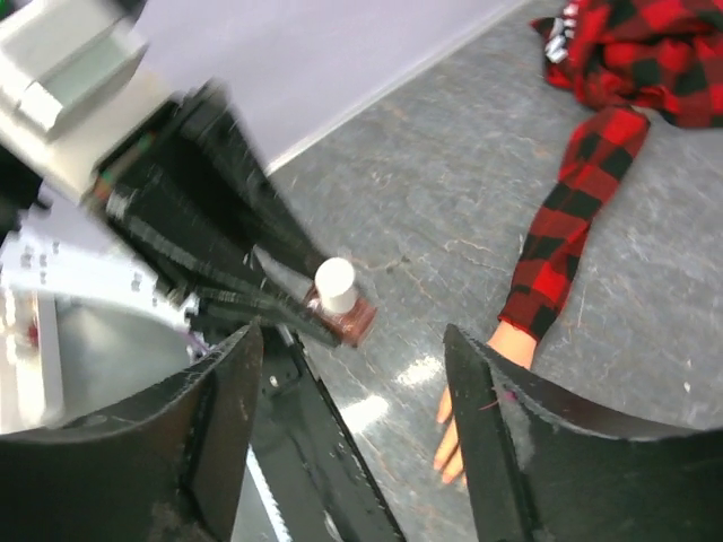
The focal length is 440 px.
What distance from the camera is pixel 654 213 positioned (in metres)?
0.562

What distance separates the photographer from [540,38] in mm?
723

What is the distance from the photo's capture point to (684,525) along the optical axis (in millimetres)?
45

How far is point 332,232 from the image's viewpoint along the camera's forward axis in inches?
26.78

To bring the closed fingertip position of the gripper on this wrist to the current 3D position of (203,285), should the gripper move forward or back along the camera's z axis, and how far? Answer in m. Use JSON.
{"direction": "forward", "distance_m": 0.070}

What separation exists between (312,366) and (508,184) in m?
0.378

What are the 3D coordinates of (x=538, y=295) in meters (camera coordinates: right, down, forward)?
(0.206, 0.027, 0.508)

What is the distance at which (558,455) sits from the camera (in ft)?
0.213

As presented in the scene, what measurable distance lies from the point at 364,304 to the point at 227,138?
0.098 meters

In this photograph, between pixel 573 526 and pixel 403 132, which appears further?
pixel 403 132

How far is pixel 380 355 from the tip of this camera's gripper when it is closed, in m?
0.444

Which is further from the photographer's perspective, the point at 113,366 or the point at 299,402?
the point at 113,366

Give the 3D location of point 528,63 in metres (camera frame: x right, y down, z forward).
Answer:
(0.273, -0.338, 0.711)

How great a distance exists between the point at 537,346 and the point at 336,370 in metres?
0.254

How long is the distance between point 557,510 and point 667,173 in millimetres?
658

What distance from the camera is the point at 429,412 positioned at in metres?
0.538

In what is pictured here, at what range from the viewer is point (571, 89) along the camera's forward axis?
2.170 feet

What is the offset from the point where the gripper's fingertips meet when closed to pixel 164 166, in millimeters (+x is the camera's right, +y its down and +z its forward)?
(-80, -65, 35)

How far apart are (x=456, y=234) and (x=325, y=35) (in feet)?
1.244

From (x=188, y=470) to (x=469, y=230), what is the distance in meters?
0.577

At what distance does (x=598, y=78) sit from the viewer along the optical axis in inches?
23.83

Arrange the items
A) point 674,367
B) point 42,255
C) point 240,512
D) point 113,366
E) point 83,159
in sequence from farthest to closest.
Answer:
point 113,366, point 240,512, point 674,367, point 42,255, point 83,159

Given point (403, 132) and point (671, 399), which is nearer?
point (671, 399)

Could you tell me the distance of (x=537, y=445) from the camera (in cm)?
7.3

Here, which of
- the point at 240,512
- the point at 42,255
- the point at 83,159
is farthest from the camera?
the point at 240,512

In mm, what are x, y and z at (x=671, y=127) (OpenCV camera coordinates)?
(430, -200, 602)

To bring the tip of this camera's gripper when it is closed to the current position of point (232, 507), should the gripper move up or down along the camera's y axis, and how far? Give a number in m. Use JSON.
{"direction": "down", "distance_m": 0.039}
